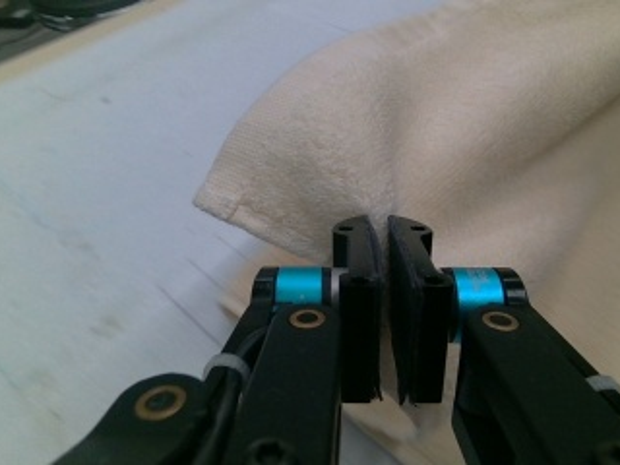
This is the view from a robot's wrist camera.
Q1. For this photo, is the point at column 82, row 142 or the point at column 287, row 225 closer to the camera? Answer in a sentence.
A1. Between the point at column 82, row 142 and the point at column 287, row 225, the one closer to the camera is the point at column 287, row 225.

Q2. Depth reading at the point at column 171, row 347? (in centimeters) Answer in a sentence.
A2. The point at column 171, row 347 lies at roughly 19.4 cm from the camera.

Q3. From the camera's viewpoint, is the point at column 12, row 47 closer in than the point at column 266, row 312? Yes or no?
A3. no

Q4. From where this photo was taken, how far away is the point at column 200, row 256? (in centimeters) Answer in a sentence.
A4. The distance between the lens and the point at column 200, row 256 is 22.5 cm.

Q5. Depth estimate for the point at column 70, row 386, please. (in centimeters) Answer in a sentence.
A5. Seen from the camera, the point at column 70, row 386 lies at a depth of 18.7 cm.

Q6. Taking depth into account, what's the distance between the point at column 266, row 312 and the point at column 70, row 386? (in centimeters) Answer in a sentence.
A6. The straight-line distance between the point at column 266, row 312 and the point at column 70, row 386 is 14.9 cm.

